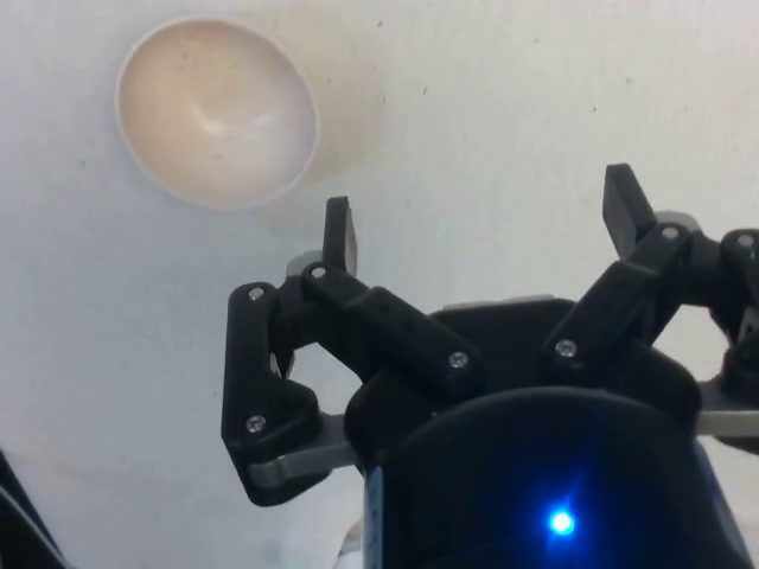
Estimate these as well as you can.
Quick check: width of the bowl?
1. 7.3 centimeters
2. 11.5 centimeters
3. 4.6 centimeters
2. 11.5 centimeters
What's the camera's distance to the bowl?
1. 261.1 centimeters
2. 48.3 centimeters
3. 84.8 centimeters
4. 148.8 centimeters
2. 48.3 centimeters
